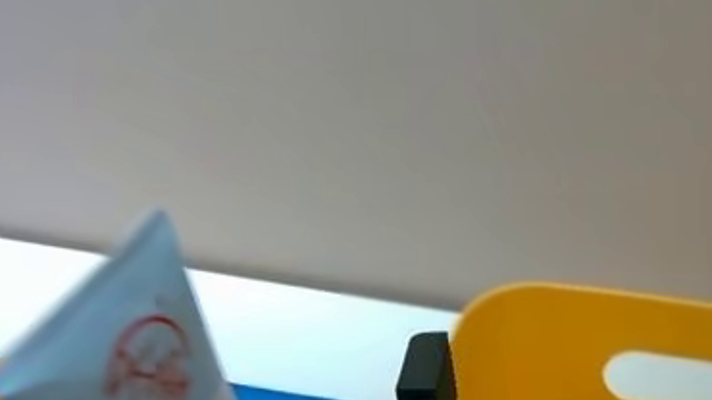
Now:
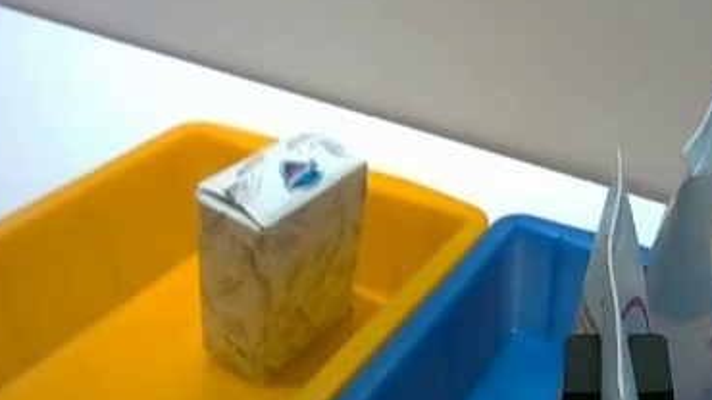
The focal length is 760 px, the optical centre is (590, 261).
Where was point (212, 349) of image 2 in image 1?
out of view
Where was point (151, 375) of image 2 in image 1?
out of view
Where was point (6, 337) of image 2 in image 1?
out of view
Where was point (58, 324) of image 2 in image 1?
out of view
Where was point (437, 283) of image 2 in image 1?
out of view
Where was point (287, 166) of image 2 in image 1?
out of view
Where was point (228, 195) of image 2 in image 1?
out of view
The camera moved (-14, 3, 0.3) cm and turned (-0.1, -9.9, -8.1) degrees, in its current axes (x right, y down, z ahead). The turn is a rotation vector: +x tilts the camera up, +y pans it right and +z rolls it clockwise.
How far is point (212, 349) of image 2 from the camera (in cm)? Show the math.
In image 1: out of view, so can't triangulate
Depth ~ 29.9 cm
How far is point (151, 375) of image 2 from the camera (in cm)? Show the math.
In image 1: out of view, so can't triangulate
Depth ~ 30.2 cm
